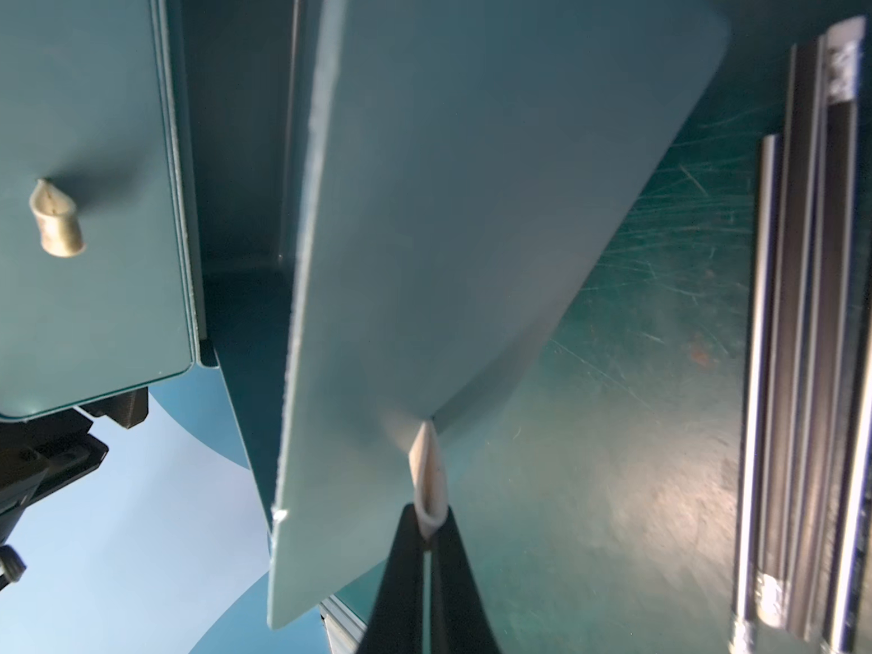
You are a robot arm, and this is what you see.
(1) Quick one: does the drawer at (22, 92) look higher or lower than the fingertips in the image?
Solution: higher
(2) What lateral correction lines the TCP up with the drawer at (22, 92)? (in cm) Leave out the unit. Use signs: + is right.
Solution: -11.5
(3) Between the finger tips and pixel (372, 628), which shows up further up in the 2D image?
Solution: the finger tips
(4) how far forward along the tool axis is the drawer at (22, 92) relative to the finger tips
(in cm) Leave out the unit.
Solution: 5.8
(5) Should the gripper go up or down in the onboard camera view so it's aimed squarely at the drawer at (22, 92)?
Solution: up
